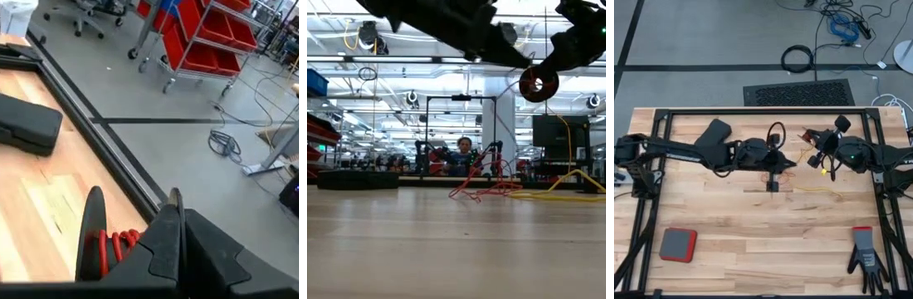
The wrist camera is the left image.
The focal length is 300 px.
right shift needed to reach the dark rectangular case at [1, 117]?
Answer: no
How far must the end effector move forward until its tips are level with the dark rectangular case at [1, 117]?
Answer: 329 mm
